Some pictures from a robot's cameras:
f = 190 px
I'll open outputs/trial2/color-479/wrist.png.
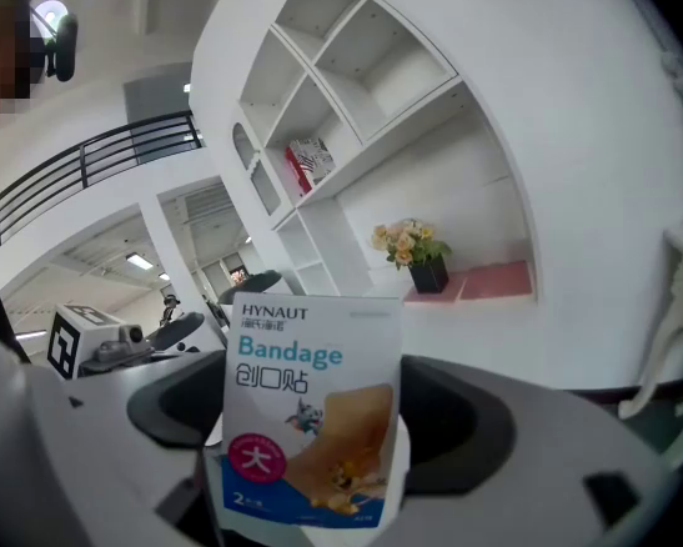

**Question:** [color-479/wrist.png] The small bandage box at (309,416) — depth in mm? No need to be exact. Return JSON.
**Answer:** {"answer_mm": 80}

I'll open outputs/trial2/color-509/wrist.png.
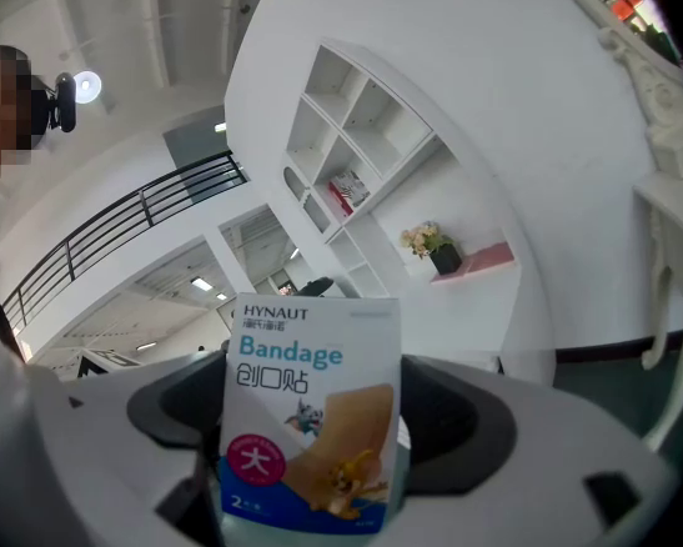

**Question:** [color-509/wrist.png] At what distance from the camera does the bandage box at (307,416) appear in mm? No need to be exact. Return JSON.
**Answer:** {"answer_mm": 80}

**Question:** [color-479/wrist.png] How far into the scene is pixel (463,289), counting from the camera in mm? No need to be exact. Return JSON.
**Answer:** {"answer_mm": 553}

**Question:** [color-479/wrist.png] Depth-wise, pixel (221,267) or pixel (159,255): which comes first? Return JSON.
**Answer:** {"answer": "pixel (159,255)"}

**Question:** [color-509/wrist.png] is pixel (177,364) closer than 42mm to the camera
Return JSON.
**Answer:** {"answer": false}

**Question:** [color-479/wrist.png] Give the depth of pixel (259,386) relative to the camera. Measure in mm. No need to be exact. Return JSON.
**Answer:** {"answer_mm": 81}

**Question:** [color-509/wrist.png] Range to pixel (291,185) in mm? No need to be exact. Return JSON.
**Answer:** {"answer_mm": 1269}

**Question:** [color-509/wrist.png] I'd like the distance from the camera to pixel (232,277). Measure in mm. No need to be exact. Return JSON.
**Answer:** {"answer_mm": 2051}

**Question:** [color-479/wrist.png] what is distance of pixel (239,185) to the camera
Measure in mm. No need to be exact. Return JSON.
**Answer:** {"answer_mm": 1545}

